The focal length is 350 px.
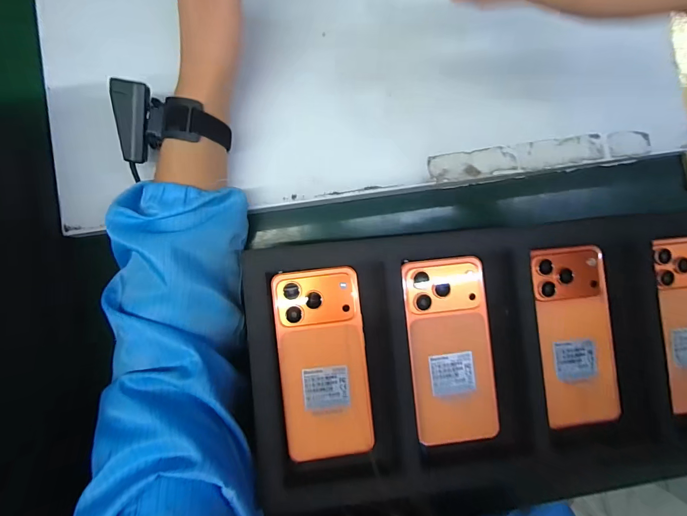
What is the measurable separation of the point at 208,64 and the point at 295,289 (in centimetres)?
20.6

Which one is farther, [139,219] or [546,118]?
[546,118]

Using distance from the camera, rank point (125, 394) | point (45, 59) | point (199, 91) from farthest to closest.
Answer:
1. point (45, 59)
2. point (199, 91)
3. point (125, 394)

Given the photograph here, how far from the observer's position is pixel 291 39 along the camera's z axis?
37.3cm

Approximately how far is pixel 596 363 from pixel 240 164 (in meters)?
0.39

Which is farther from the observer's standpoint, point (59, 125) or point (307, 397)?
point (59, 125)

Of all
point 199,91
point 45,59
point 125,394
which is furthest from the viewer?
point 45,59

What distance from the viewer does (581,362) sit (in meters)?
0.32

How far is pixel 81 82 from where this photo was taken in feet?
1.23

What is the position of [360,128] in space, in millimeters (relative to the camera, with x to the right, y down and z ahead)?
(19, -145, 391)

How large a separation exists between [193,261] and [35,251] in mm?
143

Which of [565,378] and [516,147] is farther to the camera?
[516,147]

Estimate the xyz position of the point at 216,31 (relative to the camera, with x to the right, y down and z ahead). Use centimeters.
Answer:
(-10.5, -18.8, 29.0)

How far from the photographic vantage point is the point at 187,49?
0.30m

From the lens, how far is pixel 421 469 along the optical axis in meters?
0.30

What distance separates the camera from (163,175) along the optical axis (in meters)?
0.31

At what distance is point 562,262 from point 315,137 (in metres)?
0.28

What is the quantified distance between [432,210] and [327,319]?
186 millimetres

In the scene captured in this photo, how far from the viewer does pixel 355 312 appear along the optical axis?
0.31 meters

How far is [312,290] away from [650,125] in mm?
420

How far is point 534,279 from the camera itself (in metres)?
0.32

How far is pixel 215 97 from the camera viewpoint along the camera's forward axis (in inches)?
12.26

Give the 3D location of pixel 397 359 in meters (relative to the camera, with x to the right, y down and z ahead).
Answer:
(0.047, 0.088, 0.303)
